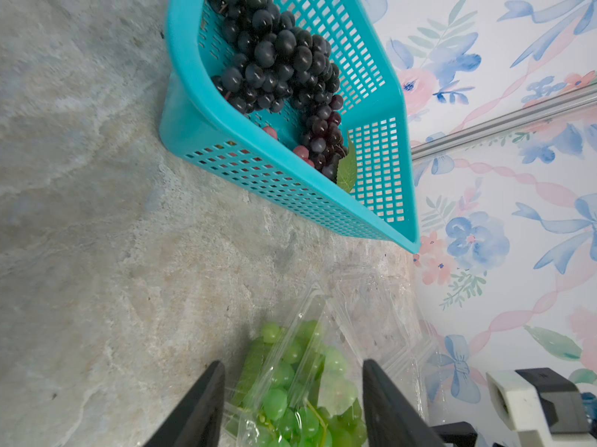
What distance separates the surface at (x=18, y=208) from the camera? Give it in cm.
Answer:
Its depth is about 12.8 centimeters.
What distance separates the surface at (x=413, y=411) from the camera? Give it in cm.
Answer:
Its depth is about 6.8 centimeters.
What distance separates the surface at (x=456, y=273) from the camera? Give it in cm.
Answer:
Its depth is about 67.1 centimeters.
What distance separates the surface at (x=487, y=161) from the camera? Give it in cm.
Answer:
Its depth is about 69.3 centimeters.
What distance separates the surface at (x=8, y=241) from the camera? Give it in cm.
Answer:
Its depth is about 12.4 centimeters.
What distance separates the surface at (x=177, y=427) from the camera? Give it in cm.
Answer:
Its depth is about 6.2 centimeters.
